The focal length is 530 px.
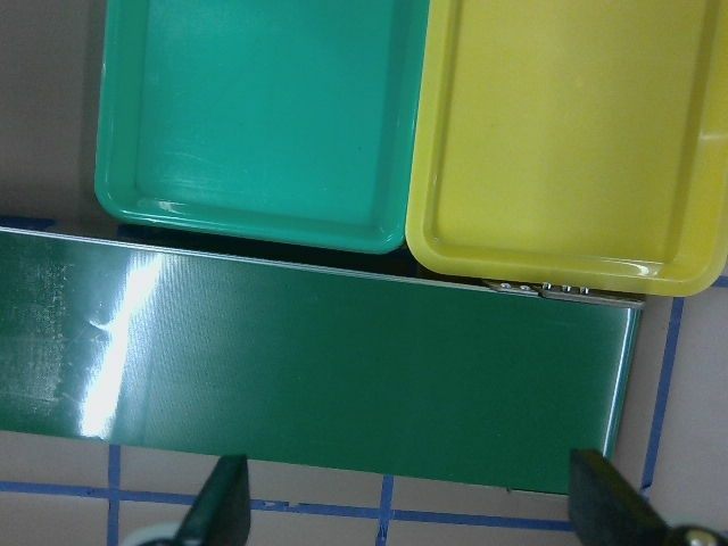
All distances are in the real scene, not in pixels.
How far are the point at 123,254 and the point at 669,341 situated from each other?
17.88 inches

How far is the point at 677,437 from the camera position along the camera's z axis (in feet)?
1.567

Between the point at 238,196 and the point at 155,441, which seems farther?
the point at 238,196

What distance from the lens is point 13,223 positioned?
1.422 feet

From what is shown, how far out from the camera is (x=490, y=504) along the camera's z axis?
483mm

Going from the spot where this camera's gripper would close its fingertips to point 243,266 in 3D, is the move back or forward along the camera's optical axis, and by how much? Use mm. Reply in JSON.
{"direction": "forward", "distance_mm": 219}

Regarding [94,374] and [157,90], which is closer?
[94,374]

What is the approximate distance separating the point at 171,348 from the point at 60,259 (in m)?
0.099

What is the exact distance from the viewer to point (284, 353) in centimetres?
38.9

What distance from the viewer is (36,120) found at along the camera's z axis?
428mm

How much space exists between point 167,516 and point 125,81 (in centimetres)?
37.6

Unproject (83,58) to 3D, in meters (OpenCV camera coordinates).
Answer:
(-0.227, -0.172, 0.422)

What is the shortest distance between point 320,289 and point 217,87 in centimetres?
18.8

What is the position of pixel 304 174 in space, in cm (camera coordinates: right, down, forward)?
(-5.1, -8.1, 43.7)

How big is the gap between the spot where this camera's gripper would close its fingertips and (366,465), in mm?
255

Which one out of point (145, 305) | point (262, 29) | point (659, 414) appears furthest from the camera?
point (659, 414)

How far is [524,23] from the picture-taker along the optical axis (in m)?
0.424

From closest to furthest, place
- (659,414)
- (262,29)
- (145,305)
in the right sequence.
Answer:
(145,305) → (262,29) → (659,414)

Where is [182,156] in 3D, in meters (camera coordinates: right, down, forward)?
(-0.150, -0.095, 0.432)

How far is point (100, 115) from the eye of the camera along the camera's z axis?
408 millimetres

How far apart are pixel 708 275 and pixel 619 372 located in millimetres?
117

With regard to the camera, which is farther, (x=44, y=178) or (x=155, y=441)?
(x=44, y=178)

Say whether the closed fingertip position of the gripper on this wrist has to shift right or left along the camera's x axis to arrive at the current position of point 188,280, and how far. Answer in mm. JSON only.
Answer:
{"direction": "left", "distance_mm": 140}

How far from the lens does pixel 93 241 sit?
1.226 feet

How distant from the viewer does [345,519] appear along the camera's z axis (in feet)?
1.579

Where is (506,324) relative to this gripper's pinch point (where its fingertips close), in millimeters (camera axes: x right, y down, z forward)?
(91, -20, 229)

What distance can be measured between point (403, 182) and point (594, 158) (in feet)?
0.534
